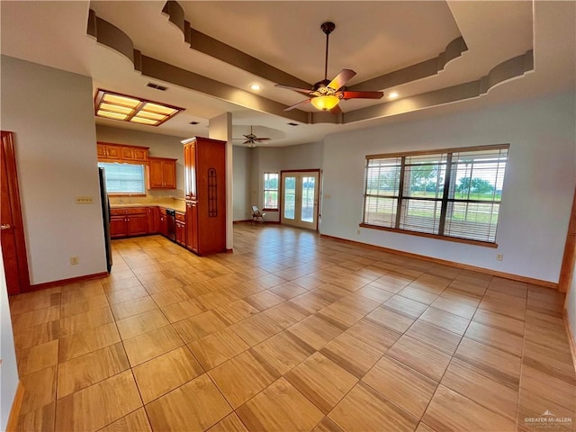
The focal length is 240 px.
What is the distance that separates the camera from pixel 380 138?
5.50m

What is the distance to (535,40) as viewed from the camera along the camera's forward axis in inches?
87.6

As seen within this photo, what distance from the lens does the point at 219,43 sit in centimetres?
303

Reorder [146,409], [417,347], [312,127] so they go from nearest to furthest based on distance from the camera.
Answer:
1. [146,409]
2. [417,347]
3. [312,127]

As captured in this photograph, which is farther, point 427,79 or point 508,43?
point 427,79

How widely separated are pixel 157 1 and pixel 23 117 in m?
2.32

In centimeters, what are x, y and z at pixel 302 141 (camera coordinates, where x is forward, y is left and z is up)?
(784, -49, 245)

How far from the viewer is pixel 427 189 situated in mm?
4891

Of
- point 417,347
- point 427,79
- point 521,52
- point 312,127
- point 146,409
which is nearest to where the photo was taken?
point 146,409

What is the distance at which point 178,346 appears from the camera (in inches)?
85.5

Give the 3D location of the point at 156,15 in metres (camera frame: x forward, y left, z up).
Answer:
(2.27, 1.26, 1.92)

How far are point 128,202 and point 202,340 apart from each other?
5.94 m

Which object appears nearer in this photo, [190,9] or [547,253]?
[190,9]

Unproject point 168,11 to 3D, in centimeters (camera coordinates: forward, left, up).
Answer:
(234, 118, 202)

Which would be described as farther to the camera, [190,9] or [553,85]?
[553,85]

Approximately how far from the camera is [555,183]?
3568mm

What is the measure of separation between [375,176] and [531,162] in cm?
262

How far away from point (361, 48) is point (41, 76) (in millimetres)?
4030

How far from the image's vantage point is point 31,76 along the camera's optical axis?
2.89 m

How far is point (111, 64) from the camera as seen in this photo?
281 cm

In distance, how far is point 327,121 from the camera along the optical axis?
5.31 metres

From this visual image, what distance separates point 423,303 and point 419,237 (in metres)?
2.28

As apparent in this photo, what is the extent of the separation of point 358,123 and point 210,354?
5097mm
